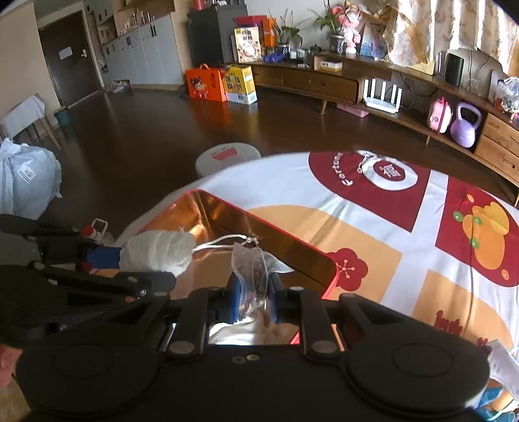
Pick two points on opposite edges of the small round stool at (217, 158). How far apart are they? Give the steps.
True size ≈ 26.4 cm
Endpoints: (195, 166), (253, 146)
Size in pixels = √((253 - 195)² + (166 - 146)²) = 61 px
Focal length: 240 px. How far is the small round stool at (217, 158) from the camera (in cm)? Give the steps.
Depth = focal length × true size / size in pixels = 240 × 26.4 / 61 = 103.9 cm
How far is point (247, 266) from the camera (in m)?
0.138
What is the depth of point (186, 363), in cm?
5.0
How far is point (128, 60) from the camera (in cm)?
269.2
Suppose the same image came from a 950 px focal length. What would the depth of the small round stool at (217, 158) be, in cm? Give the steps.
Depth = focal length × true size / size in pixels = 950 × 26.4 / 61 = 411.1 cm
